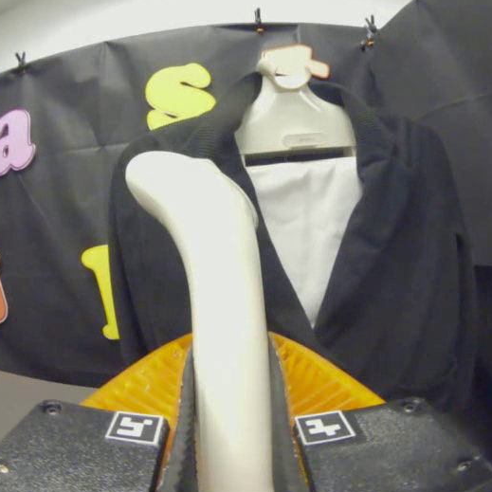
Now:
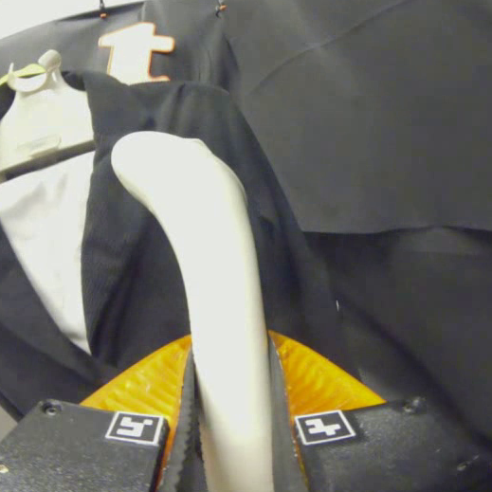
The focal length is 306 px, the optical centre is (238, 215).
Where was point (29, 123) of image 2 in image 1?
[289, 118]
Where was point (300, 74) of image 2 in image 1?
[453, 120]
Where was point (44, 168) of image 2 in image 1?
[298, 161]
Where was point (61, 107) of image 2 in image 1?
[318, 110]
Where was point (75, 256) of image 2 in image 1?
[330, 244]
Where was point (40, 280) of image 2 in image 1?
[284, 261]
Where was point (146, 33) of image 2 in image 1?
[305, 56]
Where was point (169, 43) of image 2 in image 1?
[324, 69]
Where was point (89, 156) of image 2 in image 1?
[350, 160]
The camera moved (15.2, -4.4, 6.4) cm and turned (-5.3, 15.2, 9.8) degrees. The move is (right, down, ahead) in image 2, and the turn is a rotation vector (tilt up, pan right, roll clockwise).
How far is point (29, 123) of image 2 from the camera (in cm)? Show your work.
Same point in image 1: (289, 118)
Lens distortion: too large to triangulate
Depth ≈ 23.5 cm
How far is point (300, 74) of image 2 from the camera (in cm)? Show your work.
Same point in image 1: (453, 120)
Lens distortion: too large to triangulate
Depth ≈ 51.4 cm
